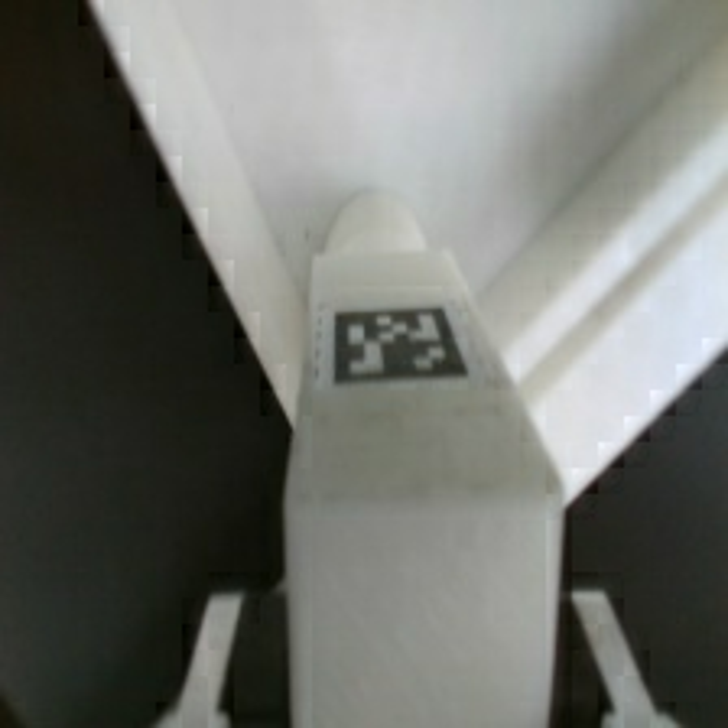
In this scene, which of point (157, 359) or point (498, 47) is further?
point (157, 359)

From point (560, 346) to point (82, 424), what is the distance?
0.476ft

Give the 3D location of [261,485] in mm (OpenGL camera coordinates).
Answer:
(-36, -24, -171)

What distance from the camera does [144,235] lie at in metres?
0.151

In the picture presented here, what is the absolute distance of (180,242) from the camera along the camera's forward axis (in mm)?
152

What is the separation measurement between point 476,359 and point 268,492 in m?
0.111

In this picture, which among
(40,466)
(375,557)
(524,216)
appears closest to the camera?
(375,557)

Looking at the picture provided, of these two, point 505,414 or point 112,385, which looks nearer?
point 505,414

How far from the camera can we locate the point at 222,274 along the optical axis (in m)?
0.129

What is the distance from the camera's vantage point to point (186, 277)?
154mm

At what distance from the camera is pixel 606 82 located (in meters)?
0.141

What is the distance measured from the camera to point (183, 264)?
153mm

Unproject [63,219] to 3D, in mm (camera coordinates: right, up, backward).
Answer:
(-89, 23, -150)

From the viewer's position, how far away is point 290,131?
14.3 cm

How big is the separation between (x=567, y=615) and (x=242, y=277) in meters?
0.088

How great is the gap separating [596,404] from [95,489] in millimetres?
155

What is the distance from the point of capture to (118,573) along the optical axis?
178mm

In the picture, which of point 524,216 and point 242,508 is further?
point 242,508

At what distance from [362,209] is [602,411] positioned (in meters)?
0.070

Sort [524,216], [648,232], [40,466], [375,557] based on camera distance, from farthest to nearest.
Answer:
[40,466], [524,216], [648,232], [375,557]

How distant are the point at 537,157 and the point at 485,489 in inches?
4.02

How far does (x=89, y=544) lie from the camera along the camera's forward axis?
175mm

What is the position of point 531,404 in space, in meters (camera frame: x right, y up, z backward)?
(0.042, -0.007, -0.134)
